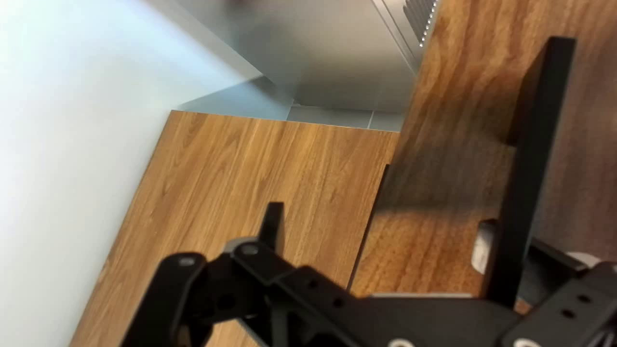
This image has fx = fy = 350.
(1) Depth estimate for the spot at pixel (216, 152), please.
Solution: 62.4 cm.
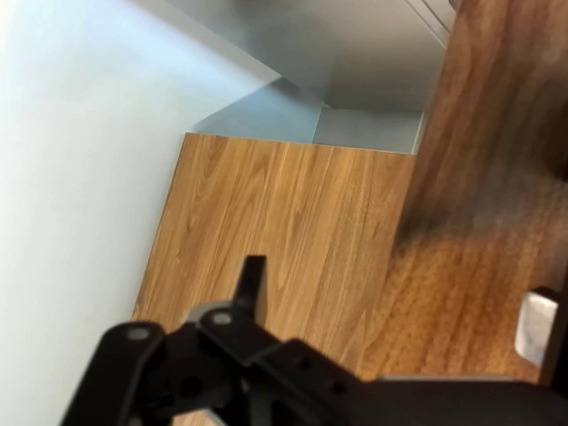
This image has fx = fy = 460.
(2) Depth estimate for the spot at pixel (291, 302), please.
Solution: 60.4 cm.
